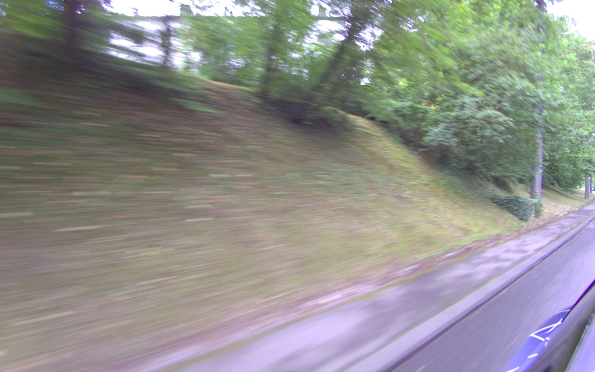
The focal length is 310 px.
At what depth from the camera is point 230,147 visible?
6256 millimetres

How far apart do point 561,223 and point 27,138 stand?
596 inches

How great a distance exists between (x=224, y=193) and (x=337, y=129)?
6.37 metres

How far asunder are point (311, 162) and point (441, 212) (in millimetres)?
3918

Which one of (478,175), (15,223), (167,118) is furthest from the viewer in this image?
(478,175)

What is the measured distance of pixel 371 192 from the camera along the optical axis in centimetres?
735

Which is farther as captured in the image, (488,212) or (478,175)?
(478,175)

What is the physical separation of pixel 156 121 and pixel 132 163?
5.04 ft

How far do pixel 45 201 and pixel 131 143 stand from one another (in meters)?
1.71

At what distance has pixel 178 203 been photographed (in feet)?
14.0

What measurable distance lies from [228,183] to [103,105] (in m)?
2.69

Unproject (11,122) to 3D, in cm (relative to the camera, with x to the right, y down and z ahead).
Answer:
(-383, -78, 417)

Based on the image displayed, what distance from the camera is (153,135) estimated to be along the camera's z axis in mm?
5353

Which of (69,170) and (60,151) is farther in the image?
(60,151)

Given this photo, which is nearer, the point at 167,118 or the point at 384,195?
the point at 167,118

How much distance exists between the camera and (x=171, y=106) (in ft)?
21.7

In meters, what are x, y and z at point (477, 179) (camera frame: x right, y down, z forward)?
(7.90, -0.13, 13.26)

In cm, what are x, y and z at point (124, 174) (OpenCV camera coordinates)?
(-236, -11, 430)

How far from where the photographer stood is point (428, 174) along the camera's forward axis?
1036 cm

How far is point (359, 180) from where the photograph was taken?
7.44 meters

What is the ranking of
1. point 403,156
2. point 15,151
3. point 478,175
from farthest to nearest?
1. point 478,175
2. point 403,156
3. point 15,151

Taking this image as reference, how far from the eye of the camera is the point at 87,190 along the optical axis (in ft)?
12.4

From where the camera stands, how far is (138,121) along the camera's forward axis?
537 centimetres
